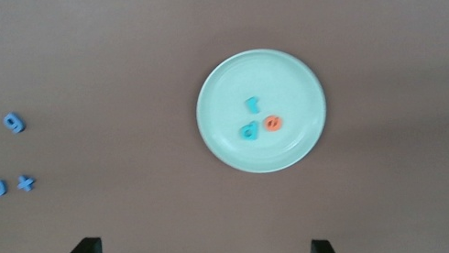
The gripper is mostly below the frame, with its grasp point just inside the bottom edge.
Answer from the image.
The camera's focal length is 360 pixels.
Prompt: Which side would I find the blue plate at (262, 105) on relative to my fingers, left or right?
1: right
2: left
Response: 1: right

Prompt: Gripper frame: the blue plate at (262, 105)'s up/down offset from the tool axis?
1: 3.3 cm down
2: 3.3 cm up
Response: 2: 3.3 cm up

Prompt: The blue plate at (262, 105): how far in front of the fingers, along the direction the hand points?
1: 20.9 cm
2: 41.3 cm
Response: 2: 41.3 cm

